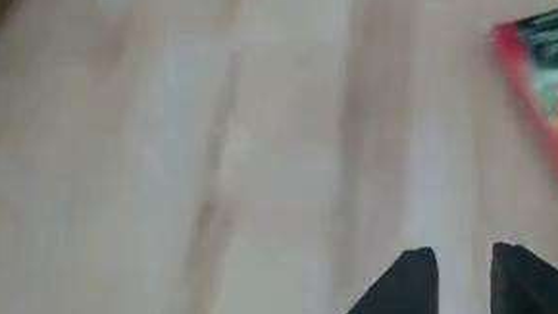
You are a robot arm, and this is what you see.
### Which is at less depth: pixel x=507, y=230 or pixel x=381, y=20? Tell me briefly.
Pixel x=507, y=230 is nearer.

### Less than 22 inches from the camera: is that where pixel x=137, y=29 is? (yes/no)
Yes

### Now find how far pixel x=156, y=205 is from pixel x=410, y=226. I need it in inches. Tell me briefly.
Roughly 3.5 inches.

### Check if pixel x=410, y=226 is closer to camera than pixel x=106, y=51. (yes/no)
Yes

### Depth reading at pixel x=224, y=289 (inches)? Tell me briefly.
It's about 8.1 inches away.

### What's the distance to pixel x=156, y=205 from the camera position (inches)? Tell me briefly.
Close to 9.1 inches.

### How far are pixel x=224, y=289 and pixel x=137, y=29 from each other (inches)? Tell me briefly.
About 5.1 inches apart.

